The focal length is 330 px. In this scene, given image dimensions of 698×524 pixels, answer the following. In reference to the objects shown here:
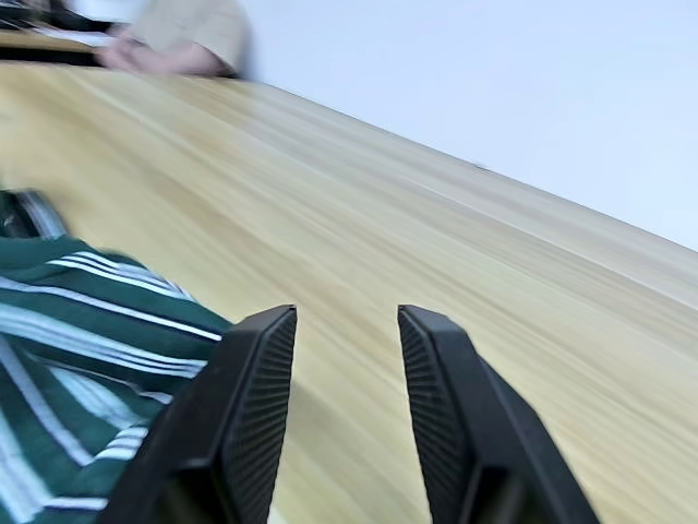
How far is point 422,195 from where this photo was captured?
1.547 feet

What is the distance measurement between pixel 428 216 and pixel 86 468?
382 mm

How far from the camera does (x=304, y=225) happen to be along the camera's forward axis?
1.101ft

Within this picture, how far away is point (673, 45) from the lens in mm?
417

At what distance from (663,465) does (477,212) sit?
34.0 centimetres

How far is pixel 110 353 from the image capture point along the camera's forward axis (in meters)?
0.162

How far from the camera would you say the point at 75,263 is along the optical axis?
0.197 meters

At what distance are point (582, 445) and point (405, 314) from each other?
0.178 meters

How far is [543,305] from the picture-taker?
1.001ft

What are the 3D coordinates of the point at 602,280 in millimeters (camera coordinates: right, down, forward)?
(279, -3, 367)

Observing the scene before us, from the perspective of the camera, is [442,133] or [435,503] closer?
[435,503]

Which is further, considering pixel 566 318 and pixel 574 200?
pixel 574 200

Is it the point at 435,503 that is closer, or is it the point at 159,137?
the point at 435,503

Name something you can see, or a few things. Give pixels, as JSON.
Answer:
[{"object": "striped cloth", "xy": [76, 317]}]

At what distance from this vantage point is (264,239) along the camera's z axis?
0.985 ft

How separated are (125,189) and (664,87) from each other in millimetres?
678

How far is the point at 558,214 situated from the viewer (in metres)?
0.522

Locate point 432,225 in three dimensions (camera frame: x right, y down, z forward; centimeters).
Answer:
(9.8, -6.8, 39.5)
